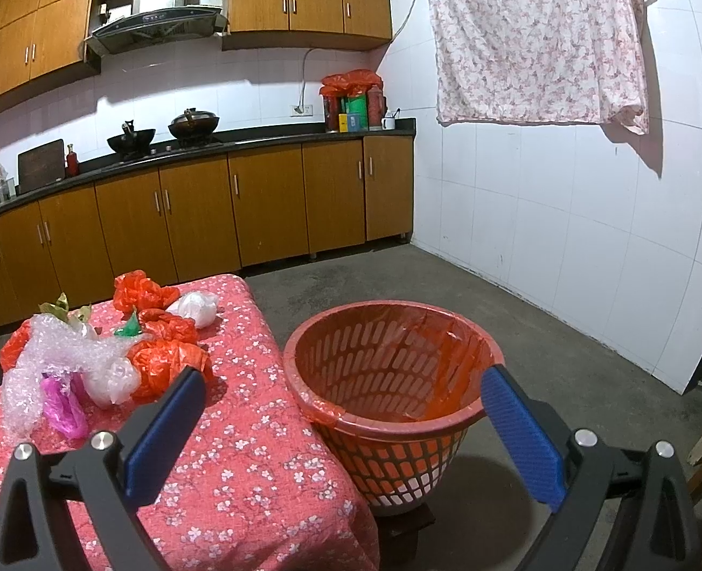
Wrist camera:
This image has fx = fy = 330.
checking depth order, the red basket at [391, 358] or pixel [84, 203] nearer the camera? Reply in plain English. Answer: Comparing how far the red basket at [391, 358] and pixel [84, 203] are from the camera, the nearer is the red basket at [391, 358].
In terms of depth, which comes first from the camera: pixel [220, 428] or pixel [153, 326]? Reply in plain English. Answer: Out of pixel [220, 428] and pixel [153, 326], closest to the camera is pixel [220, 428].
Who's closer to the camera, pixel [548, 419] or pixel [369, 223]? Reply in plain English. Answer: Pixel [548, 419] and pixel [369, 223] differ in depth, and the closer of them is pixel [548, 419].
what is distance between the red basket at [391, 358] and pixel [119, 419]
Reply in plain English. Answer: Pixel [119, 419] lies at a distance from the red basket at [391, 358] of about 424 millimetres.
